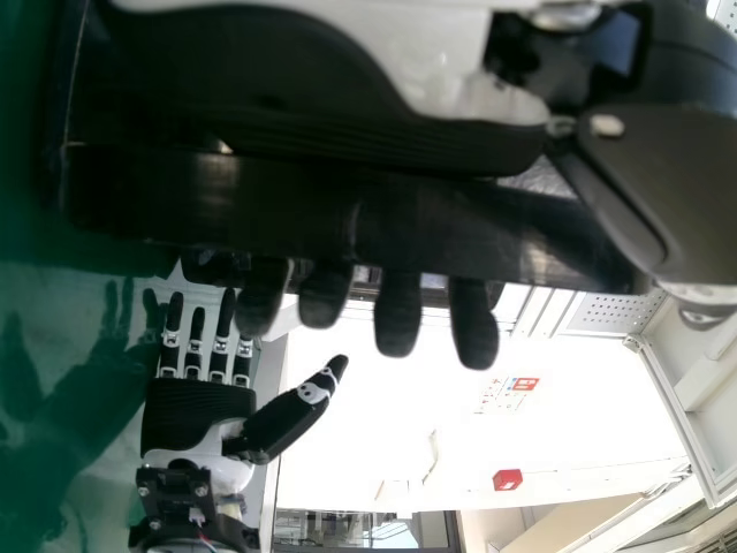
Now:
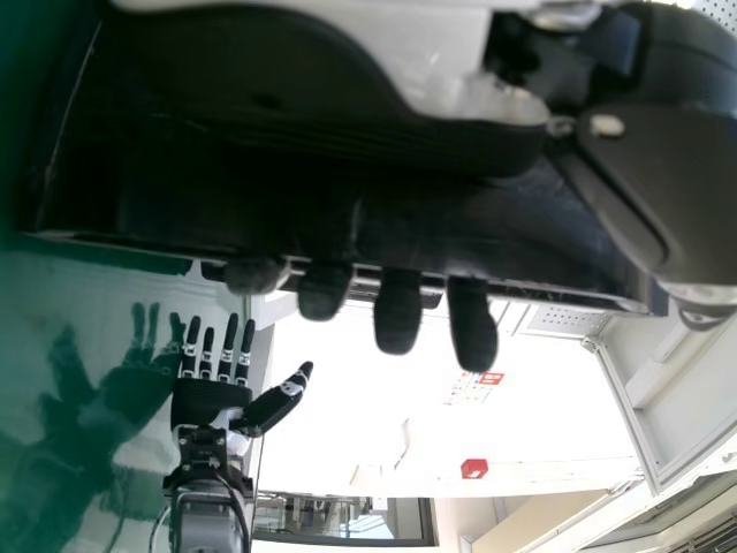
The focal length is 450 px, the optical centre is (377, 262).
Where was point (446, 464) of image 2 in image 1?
[477, 476]
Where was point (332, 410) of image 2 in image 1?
[353, 422]
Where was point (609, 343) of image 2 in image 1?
[654, 341]
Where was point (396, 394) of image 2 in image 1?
[423, 403]
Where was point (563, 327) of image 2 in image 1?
[605, 326]
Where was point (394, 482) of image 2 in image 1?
[422, 496]
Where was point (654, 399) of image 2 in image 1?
[708, 400]
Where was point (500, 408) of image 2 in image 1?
[535, 414]
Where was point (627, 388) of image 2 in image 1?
[676, 389]
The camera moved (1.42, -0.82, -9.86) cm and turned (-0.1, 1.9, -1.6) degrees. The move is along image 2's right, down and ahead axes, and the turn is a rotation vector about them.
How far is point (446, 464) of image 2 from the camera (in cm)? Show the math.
Match in image 1: (477, 476)
Lens distortion: too large to triangulate
Depth by eye ≈ 108.5 cm
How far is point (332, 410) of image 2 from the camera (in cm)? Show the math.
Match in image 1: (353, 422)
Lens distortion: small
Without the rotation = (353, 422) rotated by (0.1, -1.9, 1.6) degrees = (334, 421)
Shift in y = 421 - 410 = 11 px
Pixels from centre = 421 - 262 = 159 px
Depth = (focal length × move down - pixels from centre × move ahead) / shift = (450 × (-0.82) - 159 × (-9.86)) / 11 = (-369 - (-1567.74)) / 11 = 1198.74 / 11 = 109.0 cm
